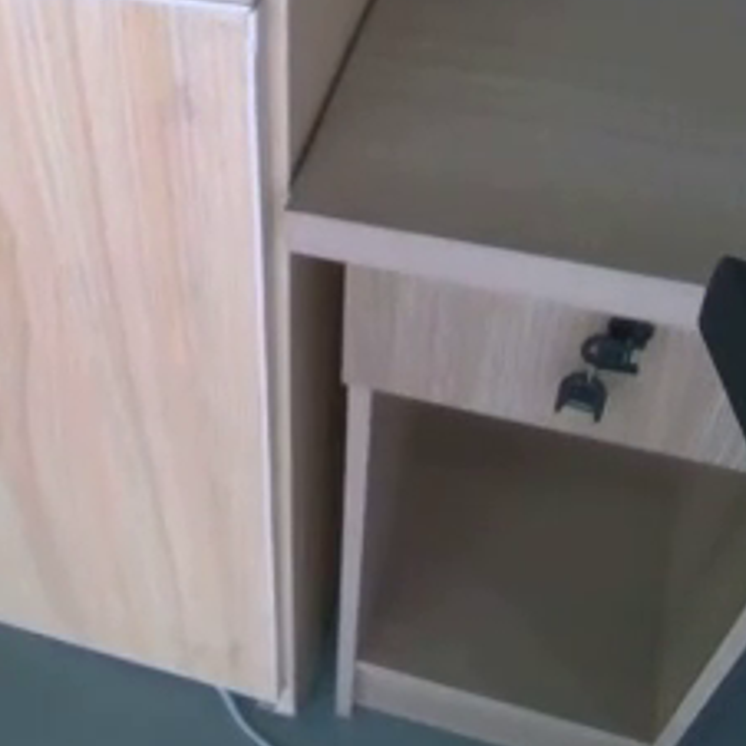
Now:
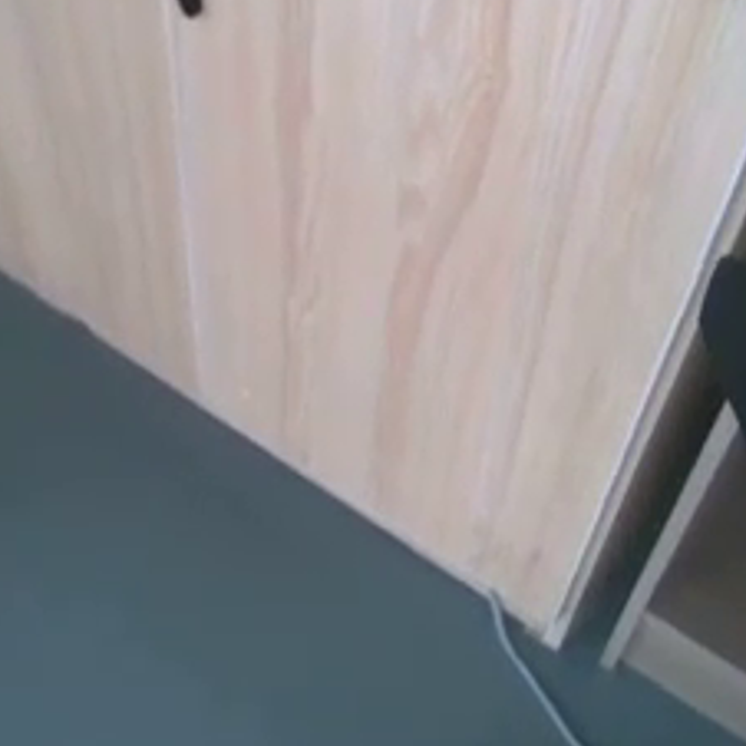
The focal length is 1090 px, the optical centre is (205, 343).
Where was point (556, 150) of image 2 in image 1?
[86, 287]
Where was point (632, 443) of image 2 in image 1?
[273, 533]
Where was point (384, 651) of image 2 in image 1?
out of view
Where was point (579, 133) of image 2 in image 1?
[100, 268]
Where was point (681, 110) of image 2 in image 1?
[184, 231]
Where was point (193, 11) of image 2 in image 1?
out of view
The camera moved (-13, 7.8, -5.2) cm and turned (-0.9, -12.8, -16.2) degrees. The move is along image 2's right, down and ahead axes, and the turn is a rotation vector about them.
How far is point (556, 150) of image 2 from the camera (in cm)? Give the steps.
Same point in image 1: (86, 287)
Lens distortion: small
With the camera's turn undone = (86, 287) rotated by (0.9, 12.8, 16.2) degrees = (350, 273)
Shift in x = 350 − 556 = -206 px
Pixels from centre = 350 − 205 = 145 px
Depth = (focal length × move right − pixels from centre × move ahead) / shift = (1090 × (-13) − 145 × (-5.2)) / (-206) = (-14170 − (-754)) / (-206) = -13416 / (-206) = 65.1 cm
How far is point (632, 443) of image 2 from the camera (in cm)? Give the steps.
Same point in image 1: (273, 533)
Lens distortion: small
With the camera's turn undone = (273, 533) rotated by (0.9, 12.8, 16.2) degrees = (465, 569)
Shift in x = 465 − 632 = -167 px
Pixels from centre = 465 − 205 = 260 px
Depth = (focal length × move right − pixels from centre × move ahead) / shift = (1090 × (-13) − 260 × (-5.2)) / (-167) = (-14170 − (-1352)) / (-167) = -12818 / (-167) = 76.8 cm
